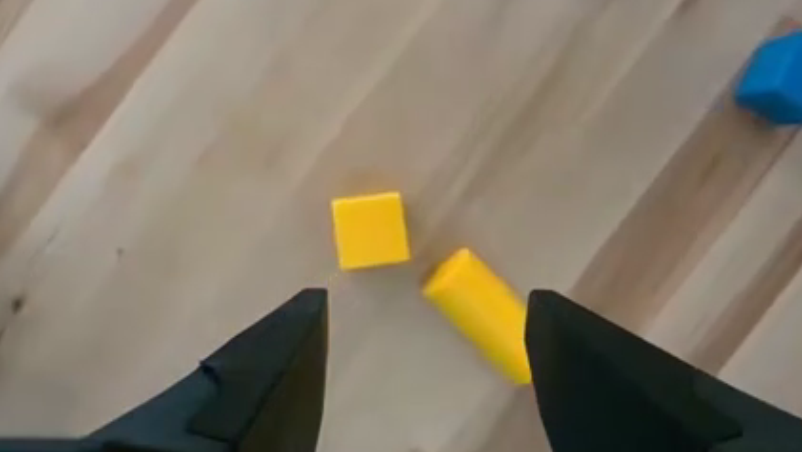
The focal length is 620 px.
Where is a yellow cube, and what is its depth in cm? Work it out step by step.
Pixel: (372, 227)
Opposite edges: (333, 235), (407, 226)
Size in the image = √((407 − 333)² + (235 − 226)²) = 75 px
True size ≈ 3.2 cm
Distance = focal length × true size ÷ size in the image = 620 × 3.2 ÷ 75 = 26.5 cm
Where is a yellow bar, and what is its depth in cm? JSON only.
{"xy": [477, 308], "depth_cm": 27.3}
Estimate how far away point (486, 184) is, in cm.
29.6
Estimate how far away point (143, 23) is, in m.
0.282
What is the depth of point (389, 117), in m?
0.292
